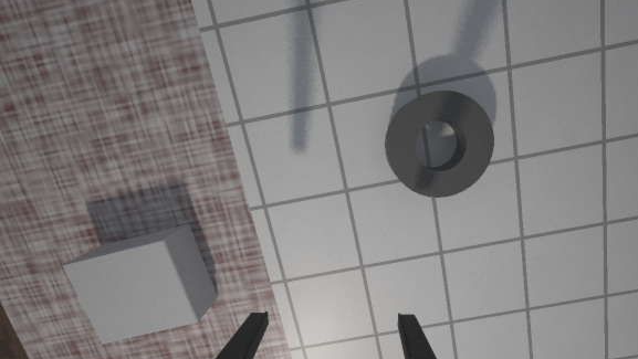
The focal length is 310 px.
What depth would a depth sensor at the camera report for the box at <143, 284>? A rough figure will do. 20 cm.
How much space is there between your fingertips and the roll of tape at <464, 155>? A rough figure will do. 13 cm.
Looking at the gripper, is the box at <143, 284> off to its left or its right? Left.
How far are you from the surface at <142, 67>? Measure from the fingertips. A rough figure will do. 20 cm.
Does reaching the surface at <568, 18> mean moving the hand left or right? Right.
